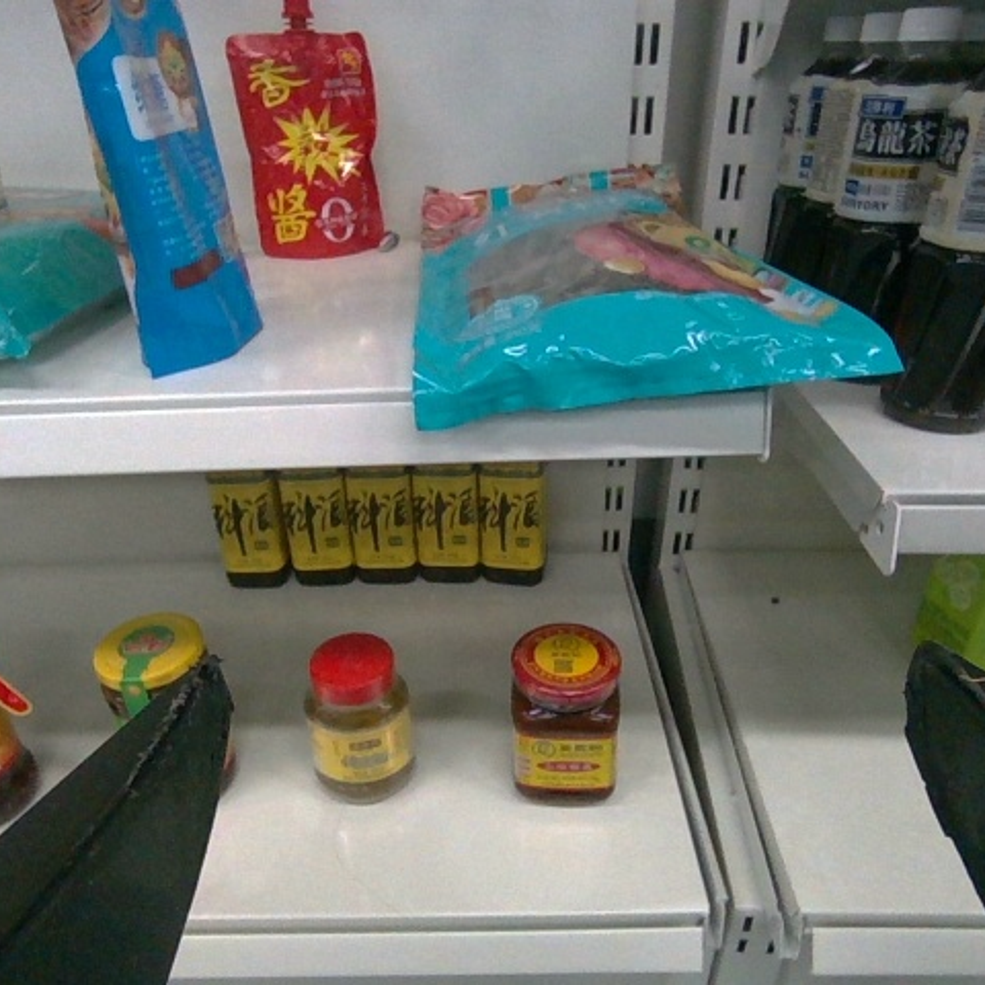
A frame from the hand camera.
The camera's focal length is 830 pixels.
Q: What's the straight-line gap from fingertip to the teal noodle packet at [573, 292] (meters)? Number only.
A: 0.306
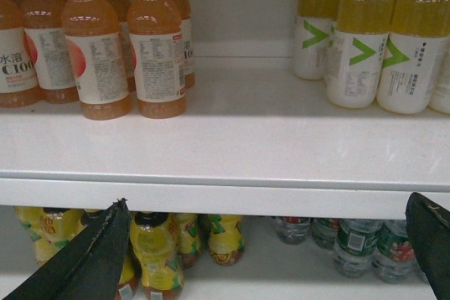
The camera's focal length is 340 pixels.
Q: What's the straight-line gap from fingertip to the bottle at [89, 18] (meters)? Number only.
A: 0.366
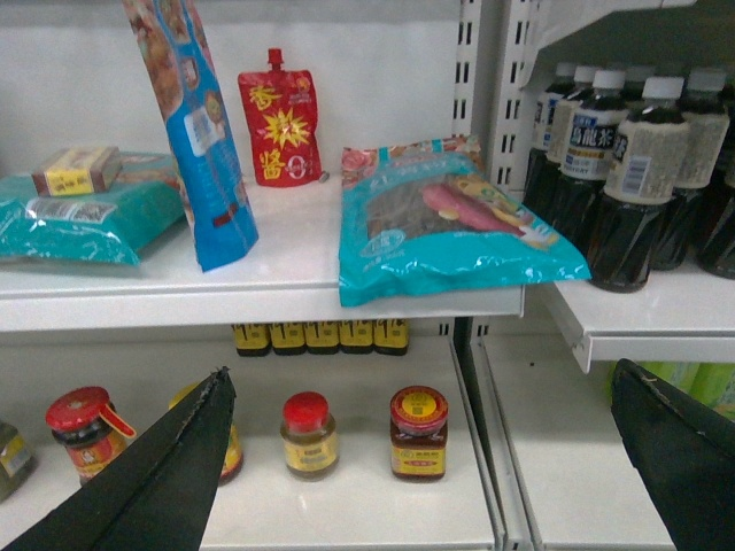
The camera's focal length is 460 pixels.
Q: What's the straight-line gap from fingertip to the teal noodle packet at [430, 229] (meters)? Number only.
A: 0.318
